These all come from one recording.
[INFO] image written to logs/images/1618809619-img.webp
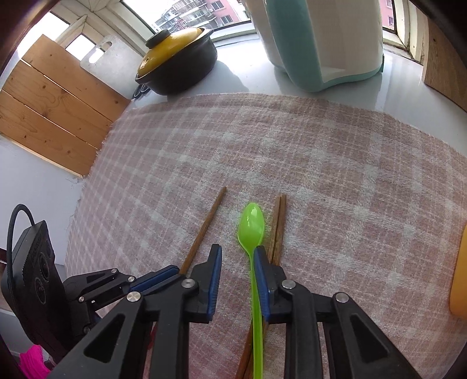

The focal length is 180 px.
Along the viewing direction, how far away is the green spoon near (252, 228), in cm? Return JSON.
{"estimate_cm": 13.8}
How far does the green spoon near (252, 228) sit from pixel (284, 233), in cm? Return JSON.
{"estimate_cm": 2.6}
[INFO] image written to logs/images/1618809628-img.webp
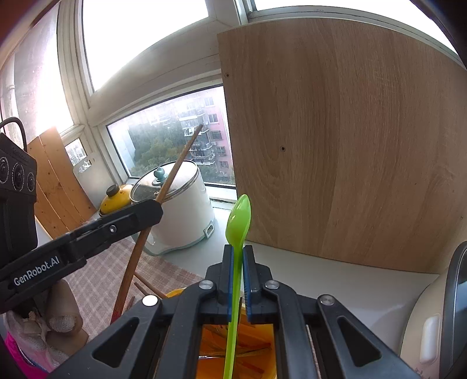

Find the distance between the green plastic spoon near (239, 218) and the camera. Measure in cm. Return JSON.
{"estimate_cm": 12.6}
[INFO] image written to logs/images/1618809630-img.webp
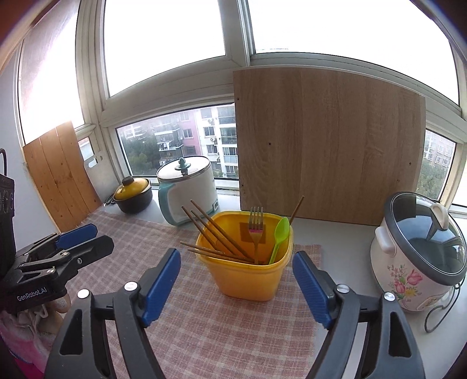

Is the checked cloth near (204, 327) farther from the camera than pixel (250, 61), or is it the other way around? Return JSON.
{"estimate": "pixel (250, 61)"}
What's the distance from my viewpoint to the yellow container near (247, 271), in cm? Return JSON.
{"estimate_cm": 22.7}
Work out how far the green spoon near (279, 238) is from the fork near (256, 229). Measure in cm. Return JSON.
{"estimate_cm": 4.4}
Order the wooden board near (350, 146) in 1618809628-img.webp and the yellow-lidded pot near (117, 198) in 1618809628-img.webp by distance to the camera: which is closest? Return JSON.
{"estimate": "wooden board"}
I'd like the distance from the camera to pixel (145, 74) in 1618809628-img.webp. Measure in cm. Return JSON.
{"estimate_cm": 30.6}
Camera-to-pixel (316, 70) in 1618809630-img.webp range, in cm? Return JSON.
{"estimate_cm": 30.9}
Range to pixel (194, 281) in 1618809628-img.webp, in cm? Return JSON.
{"estimate_cm": 33.1}
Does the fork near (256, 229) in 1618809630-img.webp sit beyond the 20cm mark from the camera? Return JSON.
{"estimate": true}
